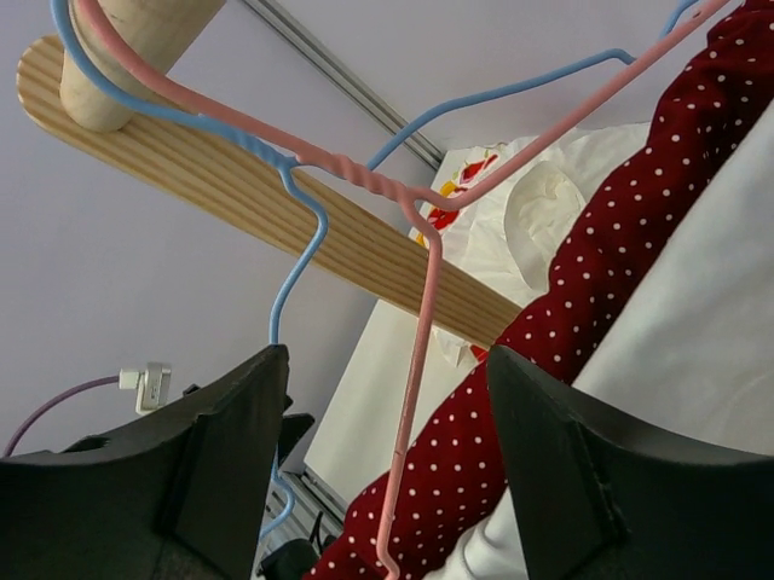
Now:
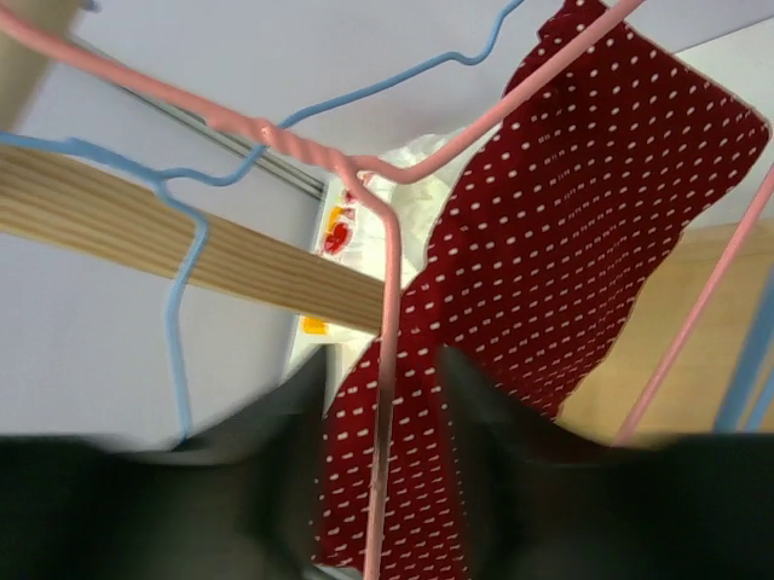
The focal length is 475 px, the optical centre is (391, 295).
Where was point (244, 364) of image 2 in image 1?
[326, 317]
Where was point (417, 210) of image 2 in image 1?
[538, 209]
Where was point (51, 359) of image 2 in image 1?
[159, 274]
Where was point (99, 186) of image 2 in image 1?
[227, 145]
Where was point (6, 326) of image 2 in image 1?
[128, 236]
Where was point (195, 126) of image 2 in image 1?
[329, 74]
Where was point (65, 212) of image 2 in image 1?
[191, 166]
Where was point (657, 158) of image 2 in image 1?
out of view
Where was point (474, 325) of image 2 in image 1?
hidden
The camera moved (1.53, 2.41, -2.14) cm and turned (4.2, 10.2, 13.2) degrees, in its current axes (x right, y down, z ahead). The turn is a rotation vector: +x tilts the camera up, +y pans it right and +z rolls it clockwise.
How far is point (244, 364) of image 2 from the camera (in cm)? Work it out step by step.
Match in image 1: (326, 317)
Lens distortion: small
Corrected for the turn = (326, 317) rotated by (-4.2, -10.2, -13.2) degrees = (248, 378)
Parallax in y = 378 - 364 = 14 px
Pixels from centre = 378 - 295 = 83 px
Depth = (focal length · move down - pixels from centre · move ahead) / parallax = (475 · 2.41 - 83 · (-2.14)) / 14 = (1144.75 - (-177.62)) / 14 = 1322.37 / 14 = 94.5 cm
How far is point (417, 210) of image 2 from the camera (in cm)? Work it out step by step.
Match in image 1: (538, 209)
Lens distortion: small
Corrected for the turn = (538, 209) rotated by (-4.2, -10.2, -13.2) degrees = (431, 226)
Parallax in y = 226 - 210 = 16 px
Pixels from centre = 226 - 295 = -69 px
Depth = (focal length · move down - pixels from centre · move ahead) / parallax = (475 · 2.41 - (-69) · (-2.14)) / 16 = (1144.75 - 147.66) / 16 = 997.09 / 16 = 62.3 cm
